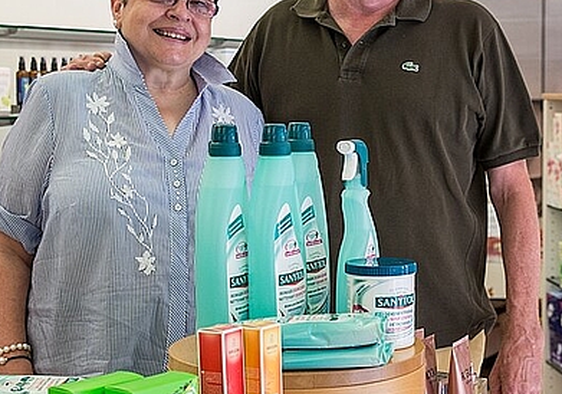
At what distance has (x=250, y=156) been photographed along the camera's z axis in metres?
2.19

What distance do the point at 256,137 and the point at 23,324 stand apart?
604mm

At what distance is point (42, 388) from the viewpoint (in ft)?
4.50

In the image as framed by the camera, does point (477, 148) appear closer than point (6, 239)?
No

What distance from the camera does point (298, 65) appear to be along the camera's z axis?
2.56m

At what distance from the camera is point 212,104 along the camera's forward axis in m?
2.20

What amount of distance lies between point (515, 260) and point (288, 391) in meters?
1.29

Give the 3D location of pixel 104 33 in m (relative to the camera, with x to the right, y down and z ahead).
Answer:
(-0.80, -0.74, 4.92)

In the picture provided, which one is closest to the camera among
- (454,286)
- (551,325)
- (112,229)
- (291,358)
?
(291,358)

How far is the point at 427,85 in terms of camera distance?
247cm

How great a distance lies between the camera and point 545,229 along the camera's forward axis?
5.61m

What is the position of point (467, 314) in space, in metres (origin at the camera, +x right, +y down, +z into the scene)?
(0.43, 0.27, 2.49)

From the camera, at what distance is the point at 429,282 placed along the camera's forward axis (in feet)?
8.10

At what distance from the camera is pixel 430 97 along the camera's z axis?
246cm

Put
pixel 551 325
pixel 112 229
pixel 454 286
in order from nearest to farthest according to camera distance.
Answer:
pixel 112 229
pixel 454 286
pixel 551 325

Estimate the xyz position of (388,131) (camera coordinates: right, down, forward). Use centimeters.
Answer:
(25, -15, 247)

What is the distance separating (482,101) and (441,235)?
330 mm

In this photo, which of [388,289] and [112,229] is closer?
[388,289]

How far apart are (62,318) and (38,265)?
11 cm

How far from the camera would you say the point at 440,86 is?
8.11 ft

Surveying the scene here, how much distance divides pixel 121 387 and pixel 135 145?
0.90 m

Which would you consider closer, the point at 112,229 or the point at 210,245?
the point at 210,245

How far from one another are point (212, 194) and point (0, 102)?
127 inches
